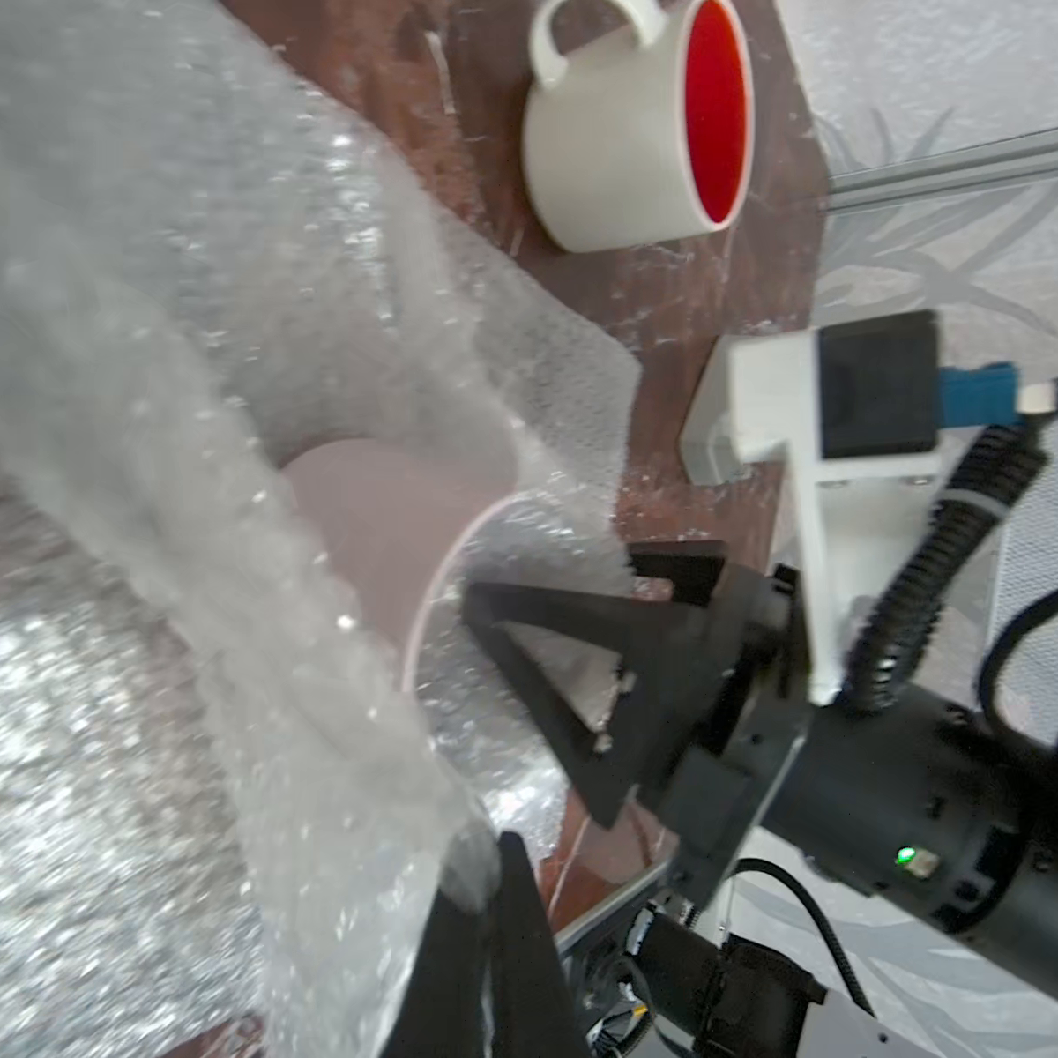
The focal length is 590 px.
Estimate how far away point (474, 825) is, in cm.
9.0
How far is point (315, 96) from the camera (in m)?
0.198
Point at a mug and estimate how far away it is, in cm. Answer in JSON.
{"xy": [639, 108], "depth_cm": 23.9}
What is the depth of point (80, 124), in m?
0.154
